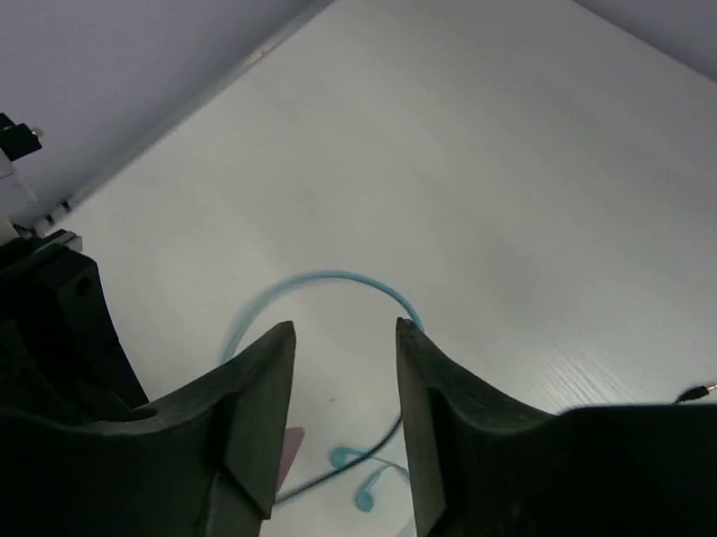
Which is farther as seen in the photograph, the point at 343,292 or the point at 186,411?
the point at 343,292

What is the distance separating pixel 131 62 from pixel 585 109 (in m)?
0.558

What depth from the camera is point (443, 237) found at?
1.500 ft

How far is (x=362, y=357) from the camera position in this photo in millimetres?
436

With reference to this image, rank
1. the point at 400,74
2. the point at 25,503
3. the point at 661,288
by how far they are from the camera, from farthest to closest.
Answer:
the point at 400,74 > the point at 661,288 > the point at 25,503

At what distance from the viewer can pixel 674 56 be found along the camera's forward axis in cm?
46.1

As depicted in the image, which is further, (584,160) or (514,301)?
(584,160)

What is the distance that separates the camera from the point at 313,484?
1.336 feet

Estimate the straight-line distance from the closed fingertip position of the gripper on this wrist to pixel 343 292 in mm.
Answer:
313

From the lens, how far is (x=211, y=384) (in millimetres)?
91

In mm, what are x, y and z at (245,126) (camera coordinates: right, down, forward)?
(-147, -185, 564)

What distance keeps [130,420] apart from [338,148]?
0.481 meters

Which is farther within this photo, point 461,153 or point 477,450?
point 461,153

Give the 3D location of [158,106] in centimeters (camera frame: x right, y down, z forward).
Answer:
(-29.3, -23.9, 63.6)

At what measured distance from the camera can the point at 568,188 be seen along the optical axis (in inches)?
17.49

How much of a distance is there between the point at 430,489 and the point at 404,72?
1.763 ft

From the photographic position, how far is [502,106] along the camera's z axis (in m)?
0.491

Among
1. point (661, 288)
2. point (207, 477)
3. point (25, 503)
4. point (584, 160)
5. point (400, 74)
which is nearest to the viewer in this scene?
point (25, 503)

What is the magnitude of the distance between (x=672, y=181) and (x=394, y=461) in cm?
37.5

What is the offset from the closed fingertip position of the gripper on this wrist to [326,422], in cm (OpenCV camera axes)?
(-2.8, 12.5, 27.4)

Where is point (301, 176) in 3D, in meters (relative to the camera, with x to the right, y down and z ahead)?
(-0.069, -0.112, 0.520)

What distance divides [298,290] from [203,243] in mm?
139

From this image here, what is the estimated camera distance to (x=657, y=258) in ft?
1.323

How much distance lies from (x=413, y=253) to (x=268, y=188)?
195mm

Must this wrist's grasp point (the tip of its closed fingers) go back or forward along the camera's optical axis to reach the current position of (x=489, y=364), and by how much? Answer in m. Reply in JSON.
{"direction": "forward", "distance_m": 0.258}

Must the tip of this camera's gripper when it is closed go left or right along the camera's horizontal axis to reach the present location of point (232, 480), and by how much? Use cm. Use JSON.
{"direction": "left", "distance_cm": 1.8}

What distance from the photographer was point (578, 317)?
15.85 inches
